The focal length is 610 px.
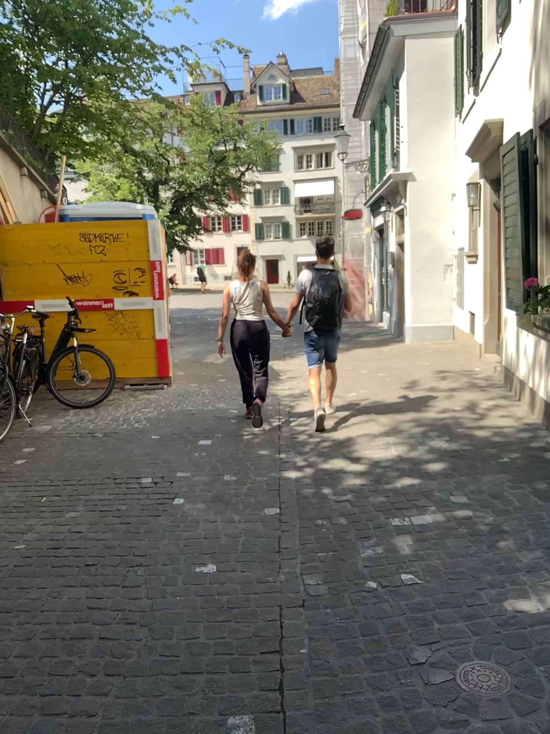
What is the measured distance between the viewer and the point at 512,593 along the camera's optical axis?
262 centimetres

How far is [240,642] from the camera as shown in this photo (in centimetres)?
244

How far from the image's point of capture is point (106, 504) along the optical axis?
3.89m

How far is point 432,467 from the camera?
14.1 ft

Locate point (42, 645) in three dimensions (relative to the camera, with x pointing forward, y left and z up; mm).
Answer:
(2445, 927, -1114)

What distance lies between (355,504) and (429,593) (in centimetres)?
112

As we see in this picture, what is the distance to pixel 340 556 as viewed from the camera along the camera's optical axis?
10.2 feet

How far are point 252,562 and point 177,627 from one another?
641 mm

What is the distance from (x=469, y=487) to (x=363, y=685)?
194 cm

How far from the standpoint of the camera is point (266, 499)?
397 cm

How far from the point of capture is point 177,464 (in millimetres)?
4688

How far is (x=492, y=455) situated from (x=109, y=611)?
2.85m

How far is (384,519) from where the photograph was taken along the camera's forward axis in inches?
139

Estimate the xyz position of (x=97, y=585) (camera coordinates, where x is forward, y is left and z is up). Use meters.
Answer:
(2.90, 0.84, -1.04)

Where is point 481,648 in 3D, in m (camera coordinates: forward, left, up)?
(2.28, -0.76, -1.05)

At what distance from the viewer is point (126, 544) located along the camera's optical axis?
3.32m
